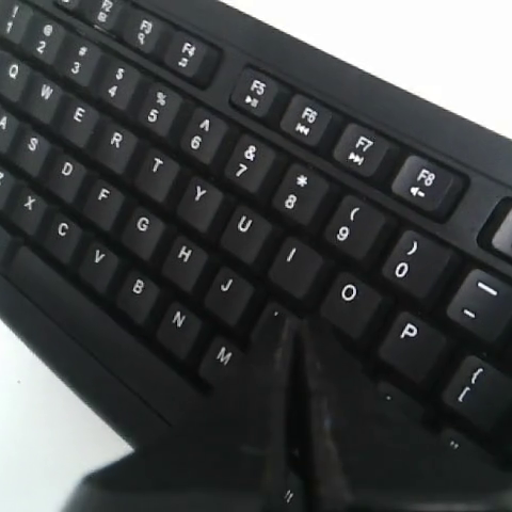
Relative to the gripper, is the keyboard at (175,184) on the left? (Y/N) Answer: Y
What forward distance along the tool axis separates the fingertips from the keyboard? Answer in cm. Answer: 6.6 centimetres
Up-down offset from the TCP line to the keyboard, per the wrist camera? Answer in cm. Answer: 2.9 centimetres up
